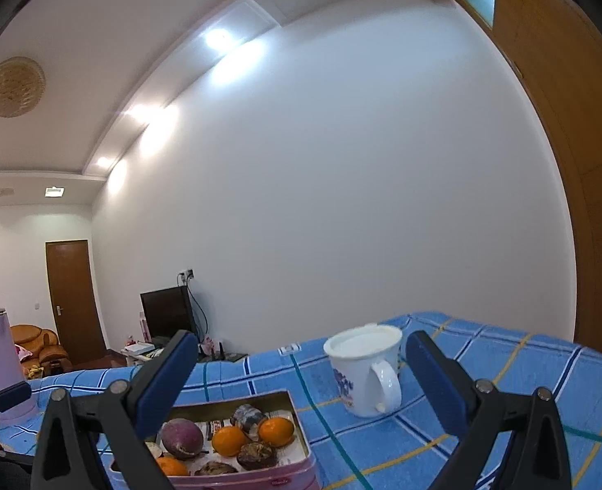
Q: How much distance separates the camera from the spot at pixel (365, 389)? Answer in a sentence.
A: From the lens, the spot at pixel (365, 389) is about 24.5 centimeters away.
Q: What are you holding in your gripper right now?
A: nothing
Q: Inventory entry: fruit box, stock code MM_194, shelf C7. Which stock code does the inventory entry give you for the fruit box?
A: MM_194
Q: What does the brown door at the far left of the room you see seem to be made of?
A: wood
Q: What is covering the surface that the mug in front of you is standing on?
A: a blue checked cloth
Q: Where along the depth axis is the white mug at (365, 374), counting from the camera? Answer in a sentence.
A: The z-distance from the camera to the white mug at (365, 374) is 24.4 centimeters.
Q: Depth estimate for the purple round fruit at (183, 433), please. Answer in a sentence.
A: The z-distance from the camera to the purple round fruit at (183, 433) is 19.6 centimeters.
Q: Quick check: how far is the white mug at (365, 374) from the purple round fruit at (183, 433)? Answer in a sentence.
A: The Euclidean distance from the white mug at (365, 374) to the purple round fruit at (183, 433) measures 21.7 centimeters.
